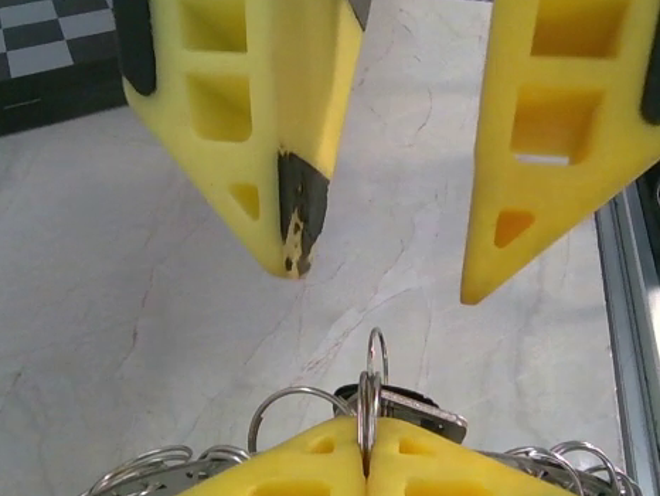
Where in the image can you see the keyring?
(371, 374)

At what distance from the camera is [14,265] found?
320 millimetres

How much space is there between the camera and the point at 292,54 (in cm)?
8.4

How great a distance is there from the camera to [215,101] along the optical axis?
88 mm

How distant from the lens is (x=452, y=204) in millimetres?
344

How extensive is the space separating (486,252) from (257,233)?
35 millimetres

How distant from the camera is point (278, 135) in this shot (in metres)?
0.082

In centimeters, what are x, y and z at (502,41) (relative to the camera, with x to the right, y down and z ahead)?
(2.1, -2.6, 6.8)

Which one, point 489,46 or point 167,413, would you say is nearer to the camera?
point 489,46

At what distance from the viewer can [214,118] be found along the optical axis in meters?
0.088

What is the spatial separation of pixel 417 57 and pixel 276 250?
428 mm

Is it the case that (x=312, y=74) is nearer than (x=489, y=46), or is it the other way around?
(x=489, y=46)

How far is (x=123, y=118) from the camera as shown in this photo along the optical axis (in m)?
0.418

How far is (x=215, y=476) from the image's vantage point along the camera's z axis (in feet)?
0.243

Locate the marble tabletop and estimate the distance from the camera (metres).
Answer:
(132,296), 0.302 metres

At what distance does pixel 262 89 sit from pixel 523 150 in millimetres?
39

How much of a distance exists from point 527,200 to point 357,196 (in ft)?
0.922

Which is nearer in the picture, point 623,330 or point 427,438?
point 427,438

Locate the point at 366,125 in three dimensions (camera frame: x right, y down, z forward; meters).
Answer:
(0.027, -0.090, 0.405)
